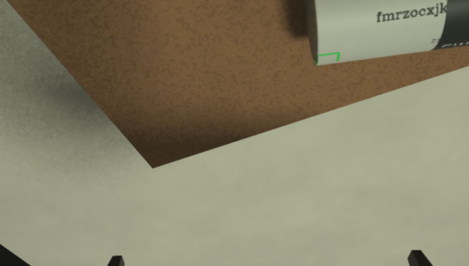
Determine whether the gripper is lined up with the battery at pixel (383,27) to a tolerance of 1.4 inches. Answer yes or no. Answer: No
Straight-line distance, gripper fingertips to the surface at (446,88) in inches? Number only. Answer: 7.2
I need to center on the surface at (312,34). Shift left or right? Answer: right
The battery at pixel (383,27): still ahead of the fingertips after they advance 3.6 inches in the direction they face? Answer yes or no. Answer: No
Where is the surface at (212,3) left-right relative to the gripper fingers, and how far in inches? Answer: 0.7 to the left
